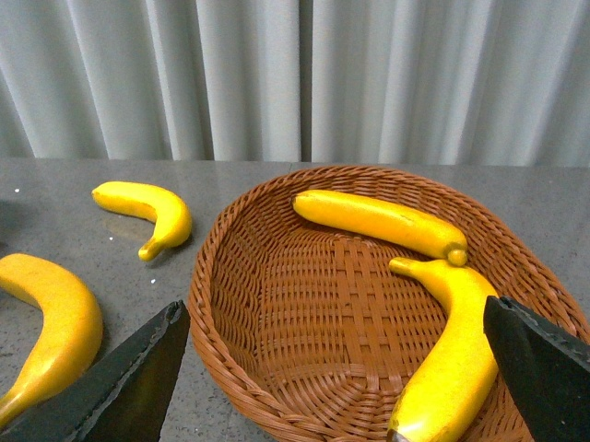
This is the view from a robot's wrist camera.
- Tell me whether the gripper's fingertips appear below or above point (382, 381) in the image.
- In the image, the gripper's fingertips are above point (382, 381).
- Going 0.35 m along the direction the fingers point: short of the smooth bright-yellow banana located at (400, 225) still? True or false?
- false
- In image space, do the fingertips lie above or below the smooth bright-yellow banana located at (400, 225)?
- The fingertips appear below the smooth bright-yellow banana located at (400, 225) in the image.
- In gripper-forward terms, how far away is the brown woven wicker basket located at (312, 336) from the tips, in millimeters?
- Looks like 128 mm.
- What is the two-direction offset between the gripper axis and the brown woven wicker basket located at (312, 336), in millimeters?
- The sideways and vertical offset from the gripper's axis to the brown woven wicker basket located at (312, 336) is 4 mm right and 148 mm down.
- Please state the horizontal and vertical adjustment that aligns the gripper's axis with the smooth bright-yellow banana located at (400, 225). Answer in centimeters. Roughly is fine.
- In the gripper's own frame, pointing the fingers straight at the smooth bright-yellow banana located at (400, 225) calls for a shift of 10 cm right and 11 cm down.
